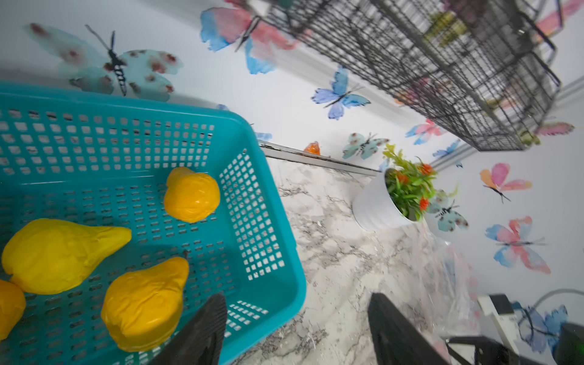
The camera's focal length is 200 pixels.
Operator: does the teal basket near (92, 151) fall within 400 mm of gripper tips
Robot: yes
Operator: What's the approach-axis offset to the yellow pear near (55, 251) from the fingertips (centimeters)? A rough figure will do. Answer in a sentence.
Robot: The yellow pear near (55, 251) lies ahead of the gripper tips, along the gripper axis, by 7 cm.
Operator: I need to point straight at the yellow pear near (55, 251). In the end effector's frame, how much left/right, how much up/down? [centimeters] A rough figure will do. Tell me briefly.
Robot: Shift 21 cm to the left and 4 cm down.
